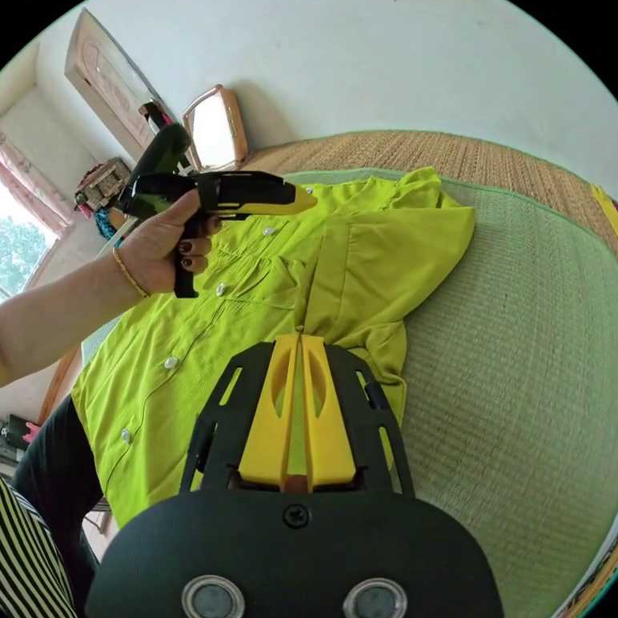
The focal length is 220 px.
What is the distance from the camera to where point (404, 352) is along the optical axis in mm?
174

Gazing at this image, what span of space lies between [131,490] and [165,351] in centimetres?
19.7

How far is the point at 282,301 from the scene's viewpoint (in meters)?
0.255

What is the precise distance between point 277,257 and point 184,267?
0.138 m

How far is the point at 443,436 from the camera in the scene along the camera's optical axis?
12.9 centimetres

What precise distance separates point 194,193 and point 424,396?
244 millimetres

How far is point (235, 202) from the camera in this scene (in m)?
0.170

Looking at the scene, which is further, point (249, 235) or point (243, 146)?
point (243, 146)

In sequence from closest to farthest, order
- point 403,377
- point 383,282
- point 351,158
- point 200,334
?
point 403,377
point 383,282
point 200,334
point 351,158

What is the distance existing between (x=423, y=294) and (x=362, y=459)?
17.3 centimetres

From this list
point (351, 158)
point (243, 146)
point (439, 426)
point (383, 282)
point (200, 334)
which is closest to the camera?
point (439, 426)

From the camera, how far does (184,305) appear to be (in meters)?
0.329

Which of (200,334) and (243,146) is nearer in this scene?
(200,334)

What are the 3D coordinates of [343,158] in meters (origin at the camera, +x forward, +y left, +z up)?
(0.485, -0.087, 0.369)

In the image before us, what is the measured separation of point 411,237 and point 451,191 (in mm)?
168

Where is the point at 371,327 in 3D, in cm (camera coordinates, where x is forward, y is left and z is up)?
(18.5, -5.3, -1.4)

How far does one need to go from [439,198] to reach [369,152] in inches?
11.66

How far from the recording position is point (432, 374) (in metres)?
0.160

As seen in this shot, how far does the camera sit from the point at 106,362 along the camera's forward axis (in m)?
0.336

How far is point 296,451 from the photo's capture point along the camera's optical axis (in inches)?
6.14

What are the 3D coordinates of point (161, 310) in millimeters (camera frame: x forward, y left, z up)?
(337, 253, 5)

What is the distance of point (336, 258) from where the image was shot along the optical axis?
0.711 feet

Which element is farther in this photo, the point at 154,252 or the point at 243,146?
the point at 243,146
